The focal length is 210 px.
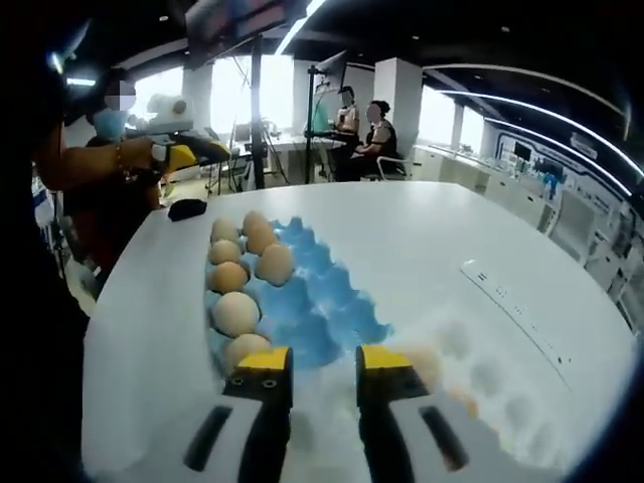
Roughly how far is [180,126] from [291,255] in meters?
0.283

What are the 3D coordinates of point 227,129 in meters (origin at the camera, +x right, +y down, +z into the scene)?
(-1.858, -2.254, 3.263)

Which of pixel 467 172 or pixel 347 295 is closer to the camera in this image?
pixel 347 295

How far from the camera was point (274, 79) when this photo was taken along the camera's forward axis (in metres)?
3.060

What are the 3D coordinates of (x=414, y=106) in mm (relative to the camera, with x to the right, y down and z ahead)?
(1803, -2883, 3327)

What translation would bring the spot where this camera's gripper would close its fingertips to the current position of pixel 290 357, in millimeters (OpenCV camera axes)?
(-30, 2, -29)

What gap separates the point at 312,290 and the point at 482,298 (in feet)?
0.774

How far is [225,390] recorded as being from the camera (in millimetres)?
63

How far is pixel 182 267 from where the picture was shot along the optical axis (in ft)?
0.844

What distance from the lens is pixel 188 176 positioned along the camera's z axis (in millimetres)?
3518

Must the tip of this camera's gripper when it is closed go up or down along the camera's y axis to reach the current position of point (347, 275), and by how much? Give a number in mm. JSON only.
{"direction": "up", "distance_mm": 26}

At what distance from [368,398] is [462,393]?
0.103m

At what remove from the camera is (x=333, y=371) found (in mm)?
130

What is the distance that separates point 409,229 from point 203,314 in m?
0.366

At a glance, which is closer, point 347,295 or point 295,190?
point 347,295

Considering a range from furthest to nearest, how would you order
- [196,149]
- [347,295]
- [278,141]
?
[278,141] > [196,149] > [347,295]

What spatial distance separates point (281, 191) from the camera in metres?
0.537

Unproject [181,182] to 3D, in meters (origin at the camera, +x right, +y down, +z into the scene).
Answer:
(-2.865, -1.295, 3.363)

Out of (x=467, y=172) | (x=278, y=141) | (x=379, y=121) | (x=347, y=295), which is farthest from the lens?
(x=467, y=172)

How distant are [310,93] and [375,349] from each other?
184.6 cm

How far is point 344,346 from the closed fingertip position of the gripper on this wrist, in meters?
0.031

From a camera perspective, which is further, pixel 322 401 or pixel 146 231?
pixel 146 231

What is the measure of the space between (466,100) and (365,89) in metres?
3.624

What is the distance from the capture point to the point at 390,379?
0.233 ft

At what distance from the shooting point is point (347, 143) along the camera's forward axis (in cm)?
201.9

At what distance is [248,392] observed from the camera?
0.064 metres

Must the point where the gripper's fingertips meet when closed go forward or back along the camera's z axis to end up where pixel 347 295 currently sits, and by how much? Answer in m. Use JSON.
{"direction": "forward", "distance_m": 0.078}
